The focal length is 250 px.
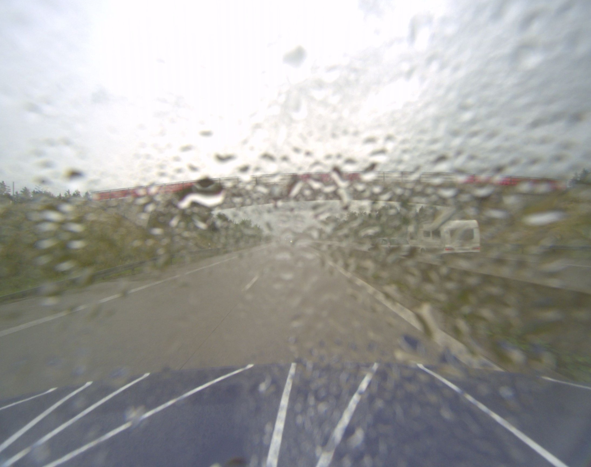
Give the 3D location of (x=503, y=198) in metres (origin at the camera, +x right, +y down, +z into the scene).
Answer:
(22.71, -3.81, 27.07)

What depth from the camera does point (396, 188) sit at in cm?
2683

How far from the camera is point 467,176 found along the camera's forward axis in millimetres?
27012

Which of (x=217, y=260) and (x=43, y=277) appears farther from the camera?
(x=217, y=260)

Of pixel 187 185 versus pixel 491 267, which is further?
pixel 187 185

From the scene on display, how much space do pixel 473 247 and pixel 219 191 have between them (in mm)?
22753

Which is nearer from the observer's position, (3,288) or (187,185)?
(3,288)

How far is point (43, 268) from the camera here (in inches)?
462

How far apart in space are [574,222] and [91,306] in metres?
30.7

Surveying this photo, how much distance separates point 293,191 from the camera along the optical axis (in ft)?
89.4

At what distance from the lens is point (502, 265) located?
41.2 ft

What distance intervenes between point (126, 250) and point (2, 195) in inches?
3840

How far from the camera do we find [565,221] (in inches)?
818

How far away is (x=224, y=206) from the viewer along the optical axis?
2862cm

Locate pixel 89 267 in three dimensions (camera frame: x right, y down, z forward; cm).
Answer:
(-1205, 200, 1424)

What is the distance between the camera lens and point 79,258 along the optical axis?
1433cm

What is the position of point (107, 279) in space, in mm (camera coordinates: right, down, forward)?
(-8412, 2068, 10833)

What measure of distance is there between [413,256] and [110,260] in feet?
60.6

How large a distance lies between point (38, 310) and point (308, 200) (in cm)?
2546

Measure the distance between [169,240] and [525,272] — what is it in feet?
99.6

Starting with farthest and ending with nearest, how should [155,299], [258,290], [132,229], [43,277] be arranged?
[132,229] → [43,277] → [258,290] → [155,299]

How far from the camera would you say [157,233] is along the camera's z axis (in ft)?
92.1

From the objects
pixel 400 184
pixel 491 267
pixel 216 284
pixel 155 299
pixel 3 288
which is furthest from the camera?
pixel 400 184
